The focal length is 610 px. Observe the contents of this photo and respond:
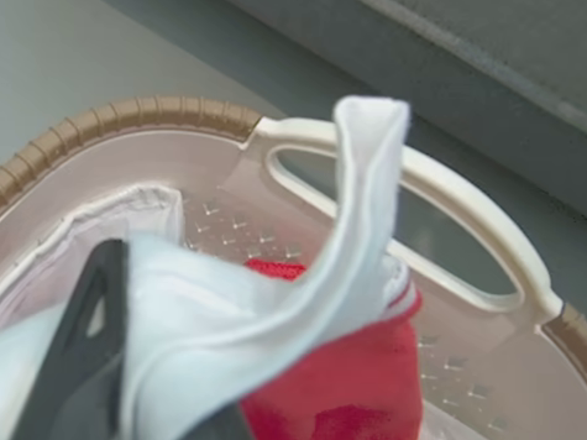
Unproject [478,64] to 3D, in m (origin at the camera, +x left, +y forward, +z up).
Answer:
(-0.088, 0.342, 0.076)

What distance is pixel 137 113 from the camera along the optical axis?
23.2cm

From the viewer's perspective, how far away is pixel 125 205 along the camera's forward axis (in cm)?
26.0

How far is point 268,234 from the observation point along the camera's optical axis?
275 mm

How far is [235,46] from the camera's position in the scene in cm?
46.2

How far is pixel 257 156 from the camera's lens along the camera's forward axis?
0.808 ft

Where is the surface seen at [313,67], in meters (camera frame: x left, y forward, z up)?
(-0.012, 0.476, 0.112)

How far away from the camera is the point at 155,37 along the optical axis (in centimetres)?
44.5

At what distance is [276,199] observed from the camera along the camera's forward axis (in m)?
0.259

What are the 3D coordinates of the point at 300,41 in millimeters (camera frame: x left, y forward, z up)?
(-3, 403, 111)

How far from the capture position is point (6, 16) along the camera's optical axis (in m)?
0.408

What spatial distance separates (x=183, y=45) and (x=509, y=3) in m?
0.222

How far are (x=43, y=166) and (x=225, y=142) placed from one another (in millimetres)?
72

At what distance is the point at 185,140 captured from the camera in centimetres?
24.6
